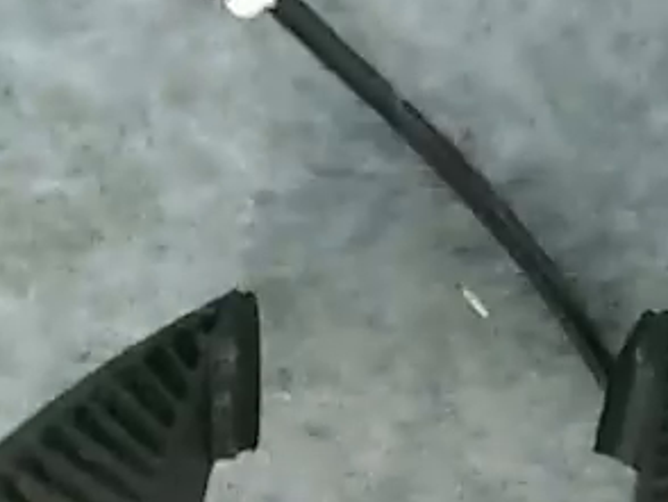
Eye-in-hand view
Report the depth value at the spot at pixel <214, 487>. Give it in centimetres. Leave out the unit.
13.9
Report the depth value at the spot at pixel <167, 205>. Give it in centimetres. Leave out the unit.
12.0
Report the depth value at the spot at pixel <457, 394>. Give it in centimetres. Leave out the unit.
13.2
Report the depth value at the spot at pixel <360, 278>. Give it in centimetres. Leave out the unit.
12.4
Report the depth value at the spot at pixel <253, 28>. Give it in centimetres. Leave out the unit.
11.0
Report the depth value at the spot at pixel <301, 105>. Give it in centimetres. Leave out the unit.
11.4
